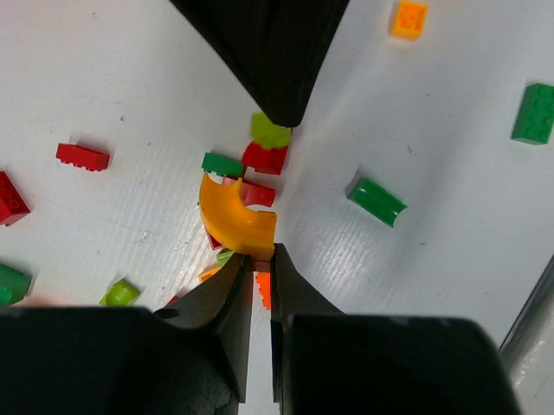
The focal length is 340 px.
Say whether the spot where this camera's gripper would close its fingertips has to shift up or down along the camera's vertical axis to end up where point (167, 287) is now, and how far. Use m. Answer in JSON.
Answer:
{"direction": "down", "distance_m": 0.033}

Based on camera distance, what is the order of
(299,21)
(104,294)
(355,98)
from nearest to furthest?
(299,21), (355,98), (104,294)

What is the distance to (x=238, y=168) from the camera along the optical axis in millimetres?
205

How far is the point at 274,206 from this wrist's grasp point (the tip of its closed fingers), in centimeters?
6.7

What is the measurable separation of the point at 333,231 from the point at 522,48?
6.05 inches

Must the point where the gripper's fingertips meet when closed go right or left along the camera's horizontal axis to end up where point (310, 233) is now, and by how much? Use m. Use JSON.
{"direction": "right", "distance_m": 0.028}

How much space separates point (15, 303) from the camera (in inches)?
8.56

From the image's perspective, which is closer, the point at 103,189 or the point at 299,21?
the point at 299,21

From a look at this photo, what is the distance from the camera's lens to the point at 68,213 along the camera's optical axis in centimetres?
21.9

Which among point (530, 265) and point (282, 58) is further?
point (530, 265)

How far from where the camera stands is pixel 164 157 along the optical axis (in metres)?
0.213

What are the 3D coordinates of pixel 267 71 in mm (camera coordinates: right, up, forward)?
(-3, 50, 122)

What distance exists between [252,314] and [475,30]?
0.214 metres

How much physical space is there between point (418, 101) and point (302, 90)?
10.8cm

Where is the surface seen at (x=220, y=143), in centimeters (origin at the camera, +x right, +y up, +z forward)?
(-3.4, 4.1, 21.0)

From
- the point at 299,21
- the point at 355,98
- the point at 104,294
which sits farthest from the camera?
the point at 104,294

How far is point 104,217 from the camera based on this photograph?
0.717 feet

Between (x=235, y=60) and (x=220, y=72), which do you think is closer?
(x=235, y=60)

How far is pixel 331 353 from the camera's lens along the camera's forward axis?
0.103 feet

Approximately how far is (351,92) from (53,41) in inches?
7.34

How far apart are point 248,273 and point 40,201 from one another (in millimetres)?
187

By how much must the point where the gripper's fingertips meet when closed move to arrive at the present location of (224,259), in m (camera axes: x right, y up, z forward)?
(-0.026, -0.013, 0.059)

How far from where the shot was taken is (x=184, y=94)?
0.208m

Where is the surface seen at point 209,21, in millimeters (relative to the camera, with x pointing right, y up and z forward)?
(-21, 61, 108)

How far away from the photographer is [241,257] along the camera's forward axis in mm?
123

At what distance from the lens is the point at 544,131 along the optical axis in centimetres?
19.1
